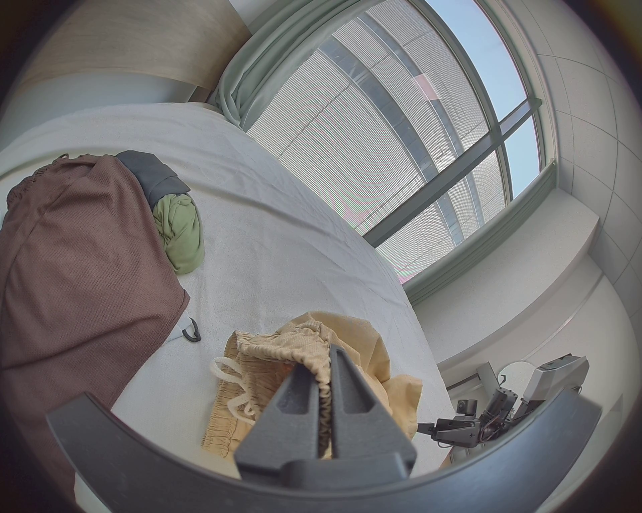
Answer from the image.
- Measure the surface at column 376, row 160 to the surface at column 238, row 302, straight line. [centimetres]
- Estimated: 130.2 cm.
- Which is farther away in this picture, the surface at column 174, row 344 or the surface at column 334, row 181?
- Looks like the surface at column 334, row 181.
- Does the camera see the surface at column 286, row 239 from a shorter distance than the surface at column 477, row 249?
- Yes.
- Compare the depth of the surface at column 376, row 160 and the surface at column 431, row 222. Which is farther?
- I'd go with the surface at column 431, row 222.
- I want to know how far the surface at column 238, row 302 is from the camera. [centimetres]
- Close to 25.9 cm.
